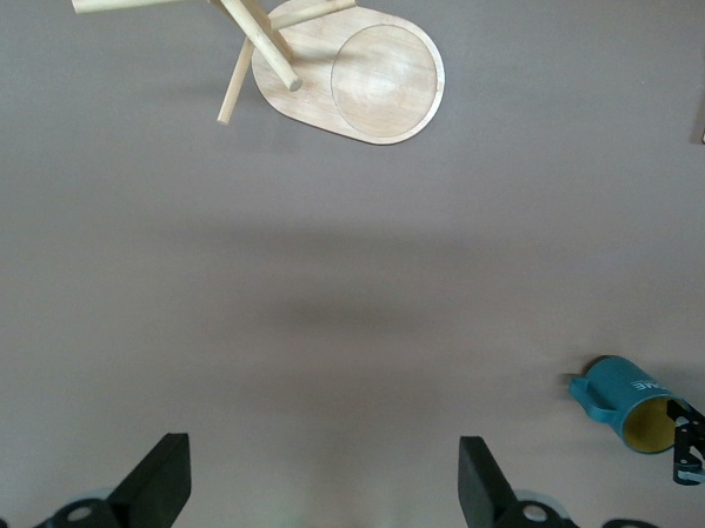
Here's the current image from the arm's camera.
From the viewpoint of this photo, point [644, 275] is 56.9 cm away.
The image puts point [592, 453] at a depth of 63.8 cm.
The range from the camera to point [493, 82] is 51.5 cm.
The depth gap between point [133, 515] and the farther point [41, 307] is 48.7 cm.
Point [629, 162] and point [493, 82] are 18.8 cm apart.
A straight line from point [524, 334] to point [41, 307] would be 63.8 cm long.
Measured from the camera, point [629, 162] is 53.4 cm away.
